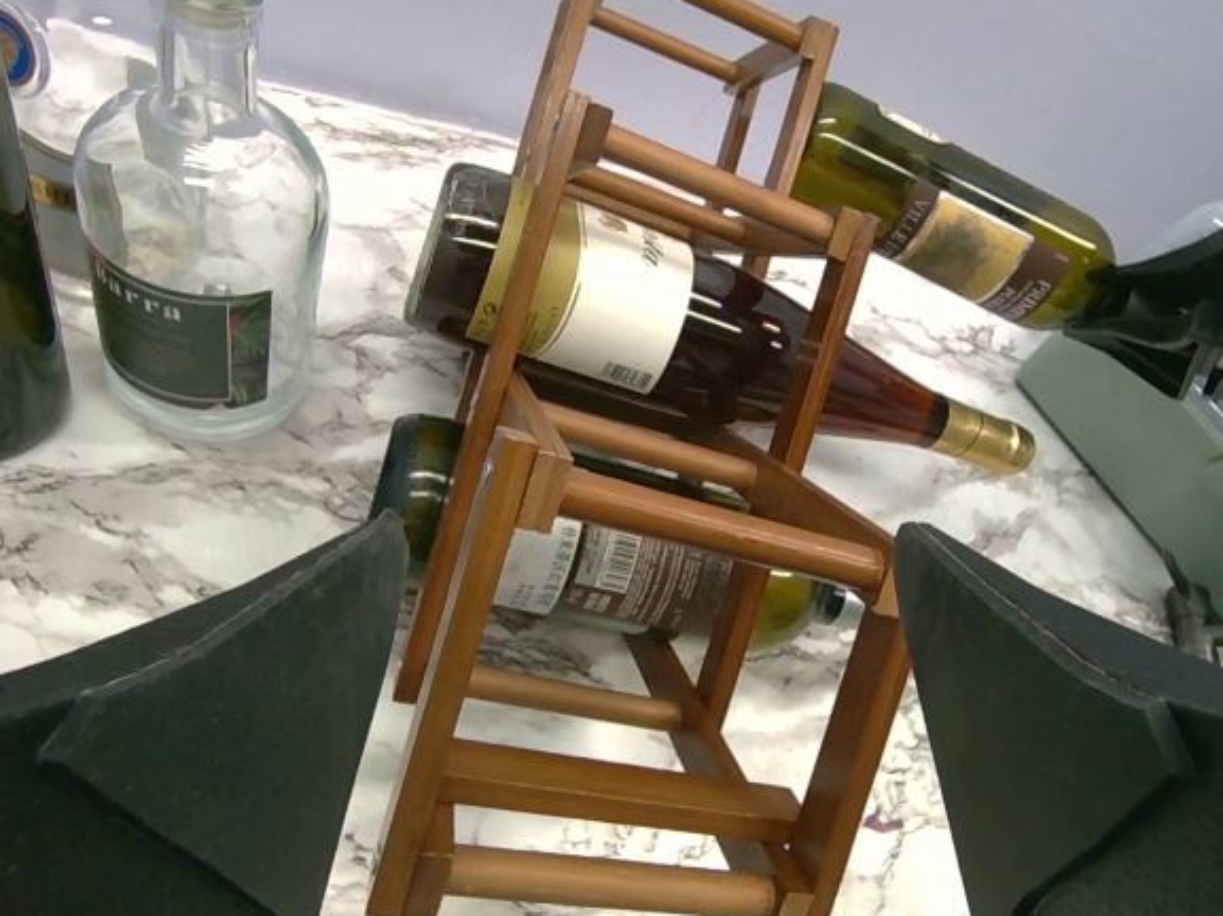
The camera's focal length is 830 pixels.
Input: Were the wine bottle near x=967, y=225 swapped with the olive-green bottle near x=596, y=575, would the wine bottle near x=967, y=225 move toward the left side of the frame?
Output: yes
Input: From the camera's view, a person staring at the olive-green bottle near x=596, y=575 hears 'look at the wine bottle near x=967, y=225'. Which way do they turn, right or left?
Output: right
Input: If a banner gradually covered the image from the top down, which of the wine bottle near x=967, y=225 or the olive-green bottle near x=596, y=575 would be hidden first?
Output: the wine bottle
